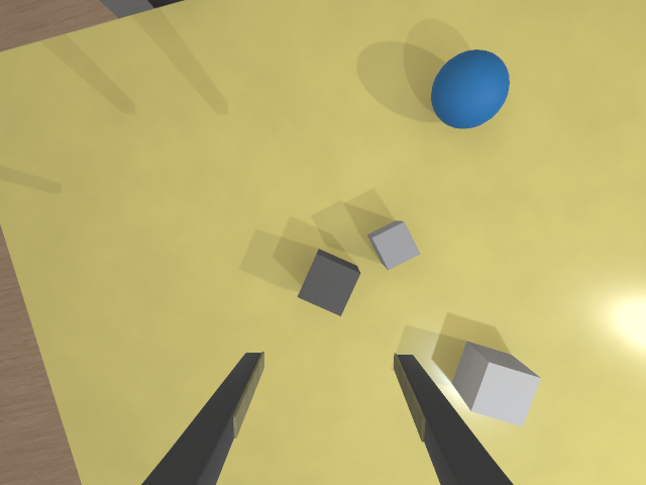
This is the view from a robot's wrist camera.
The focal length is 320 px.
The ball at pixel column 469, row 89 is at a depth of 23 centimeters.
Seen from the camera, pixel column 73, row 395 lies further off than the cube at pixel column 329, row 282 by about 6 centimeters.
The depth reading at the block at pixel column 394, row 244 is 26 centimeters.
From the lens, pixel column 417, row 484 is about 32 centimeters away.
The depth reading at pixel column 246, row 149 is 29 centimeters.
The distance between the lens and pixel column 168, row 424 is 32 centimeters.
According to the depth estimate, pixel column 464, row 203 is 29 centimeters from the camera.
